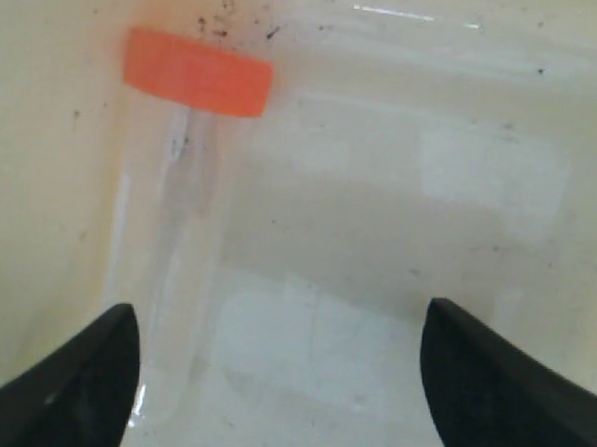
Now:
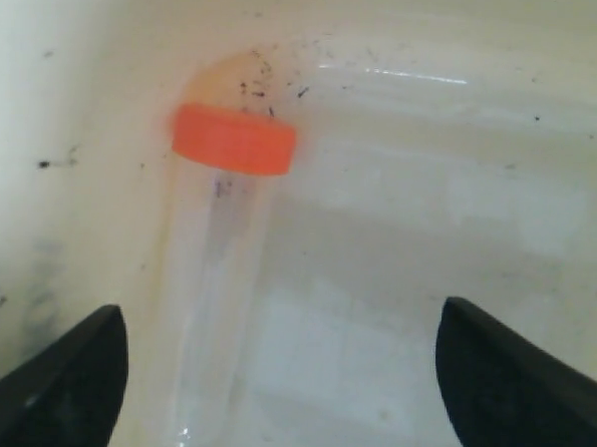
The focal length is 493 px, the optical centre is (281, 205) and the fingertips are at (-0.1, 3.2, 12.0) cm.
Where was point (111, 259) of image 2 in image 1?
[40, 227]
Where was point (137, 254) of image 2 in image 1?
[75, 220]
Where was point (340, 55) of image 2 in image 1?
out of view
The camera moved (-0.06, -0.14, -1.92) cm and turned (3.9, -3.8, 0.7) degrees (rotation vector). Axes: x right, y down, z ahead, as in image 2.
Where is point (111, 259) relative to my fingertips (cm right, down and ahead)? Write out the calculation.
Same point in image 1: (40, 227)
Lens distortion: small
Without the rotation = (40, 227) rotated by (-3.9, 3.8, -0.7) degrees = (79, 262)
Disparity in x = 79 - 111 = -32 px
Pixels from centre = 79 - 281 = -202 px
Depth = (focal length * move right - pixels from centre * move ahead) / disparity = (493 * (-0.06) - (-202) * (-1.92)) / (-32) = (-29.58 - 387.84) / (-32) = -417.42 / (-32) = 13.0 cm
Right of the camera = (x - centre x) * depth / focal length = (111 - 281) * 13.0 / 493 = -4.5 cm
Down from the camera = (y - centre y) * depth / focal length = (259 - 205) * 13.0 / 493 = 1.4 cm
From the fingertips = (right, down, depth) - fingertips = (-4.5, 1.4, 13.0) - (-0.1, 3.2, 12.0) = (-4.4, -1.8, 1.0) cm
Is that point where the fingertips would close? no
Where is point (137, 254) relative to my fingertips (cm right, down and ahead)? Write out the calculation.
Same point in image 1: (75, 220)
Lens distortion: small
Without the rotation = (75, 220) rotated by (-3.9, 3.8, -0.7) degrees = (112, 255)
Disparity in x = 112 - 137 = -25 px
Pixels from centre = 112 - 281 = -169 px
Depth = (focal length * move right - pixels from centre * move ahead) / disparity = (493 * (-0.06) - (-169) * (-1.92)) / (-25) = (-29.58 - 324.48) / (-25) = -354.06 / (-25) = 14.2 cm
Right of the camera = (x - centre x) * depth / focal length = (137 - 281) * 14.2 / 493 = -4.1 cm
Down from the camera = (y - centre y) * depth / focal length = (254 - 205) * 14.2 / 493 = 1.4 cm
From the fingertips = (right, down, depth) - fingertips = (-4.1, 1.4, 14.2) - (-0.1, 3.2, 12.0) = (-4.0, -1.8, 2.2) cm
Is that point where the fingertips would close? no
